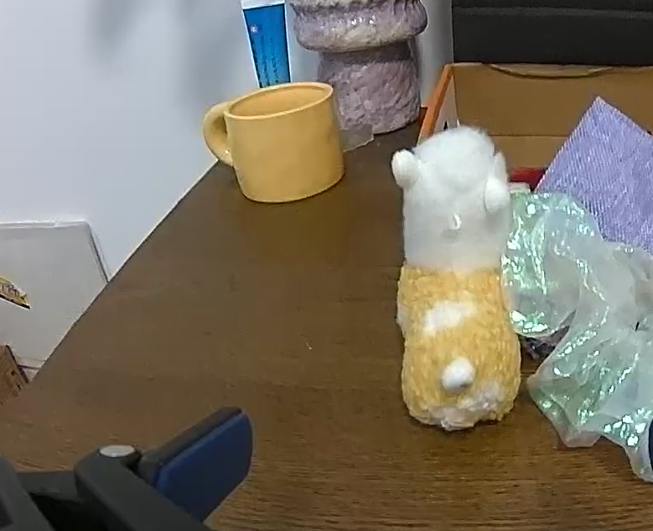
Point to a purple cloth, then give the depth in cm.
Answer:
(632, 179), 31.2 cm

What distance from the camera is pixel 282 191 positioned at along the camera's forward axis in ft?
1.712

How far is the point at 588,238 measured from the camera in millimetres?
262

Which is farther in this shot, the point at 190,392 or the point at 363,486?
the point at 190,392

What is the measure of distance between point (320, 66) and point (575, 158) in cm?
36.8

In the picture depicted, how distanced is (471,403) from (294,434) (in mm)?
94

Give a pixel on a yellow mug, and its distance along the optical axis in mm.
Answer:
(284,142), 498 mm

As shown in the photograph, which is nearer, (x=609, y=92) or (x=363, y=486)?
(x=363, y=486)

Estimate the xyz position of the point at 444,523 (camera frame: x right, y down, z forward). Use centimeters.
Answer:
(4.6, 10.7, 24.2)

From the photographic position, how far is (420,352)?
0.874 feet

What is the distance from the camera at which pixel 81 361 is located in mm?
385

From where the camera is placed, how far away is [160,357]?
0.375 metres

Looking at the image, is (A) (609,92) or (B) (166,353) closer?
(B) (166,353)

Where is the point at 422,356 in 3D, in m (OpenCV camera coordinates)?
(0.040, 0.039, 0.264)

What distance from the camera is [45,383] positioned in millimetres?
371

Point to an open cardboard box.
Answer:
(628,96)

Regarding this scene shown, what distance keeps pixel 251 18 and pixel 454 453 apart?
499 millimetres

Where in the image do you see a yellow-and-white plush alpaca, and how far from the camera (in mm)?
(456, 314), 269 mm

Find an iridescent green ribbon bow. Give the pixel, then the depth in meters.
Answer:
(628,330), 0.251 meters

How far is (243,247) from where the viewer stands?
474mm

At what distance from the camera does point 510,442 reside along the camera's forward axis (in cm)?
27.0

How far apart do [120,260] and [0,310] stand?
14.81 inches
